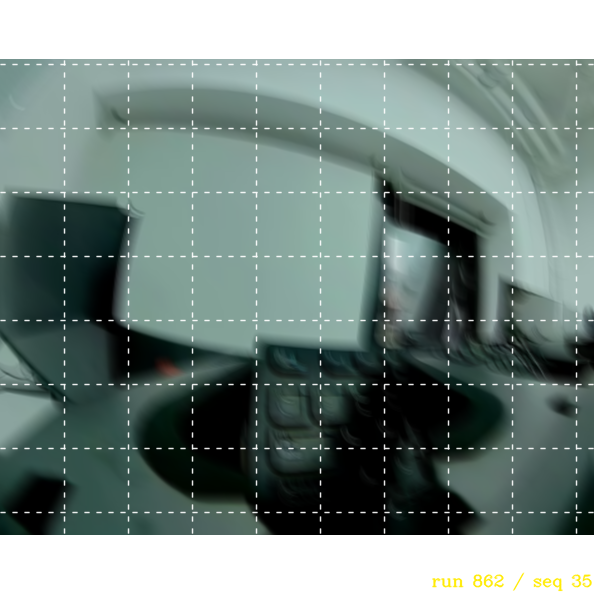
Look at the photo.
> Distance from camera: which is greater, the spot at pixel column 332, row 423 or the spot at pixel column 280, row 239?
The spot at pixel column 280, row 239 is further away.
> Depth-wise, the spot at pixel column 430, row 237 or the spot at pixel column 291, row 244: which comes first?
The spot at pixel column 291, row 244, it seems.
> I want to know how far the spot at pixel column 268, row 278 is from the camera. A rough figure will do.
Around 57 centimetres.
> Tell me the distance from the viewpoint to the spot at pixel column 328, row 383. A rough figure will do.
10 centimetres or so.
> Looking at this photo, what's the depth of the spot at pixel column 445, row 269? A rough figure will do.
The depth is 93 centimetres.
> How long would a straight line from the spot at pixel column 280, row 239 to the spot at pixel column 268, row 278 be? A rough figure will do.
Around 13 centimetres.
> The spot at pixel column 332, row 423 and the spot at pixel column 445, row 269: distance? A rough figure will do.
approx 123 centimetres
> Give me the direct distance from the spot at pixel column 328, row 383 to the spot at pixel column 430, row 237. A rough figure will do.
My estimate is 115 centimetres.
